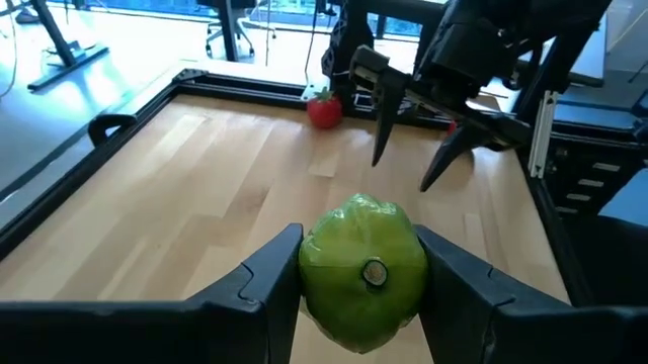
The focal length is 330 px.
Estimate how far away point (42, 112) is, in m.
2.23
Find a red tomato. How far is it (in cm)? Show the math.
Pixel: (325, 105)
Edge pixels: (312, 123), (338, 98)
Span in pixels = sqrt((338 - 312)**2 + (123 - 98)**2) = 36 px
Actual span ~ 7.0 cm
Depth = focal length * actual span / span in pixels = 330 * 7.0 / 36 = 64.2 cm
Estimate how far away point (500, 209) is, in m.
0.51
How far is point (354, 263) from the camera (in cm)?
8.3
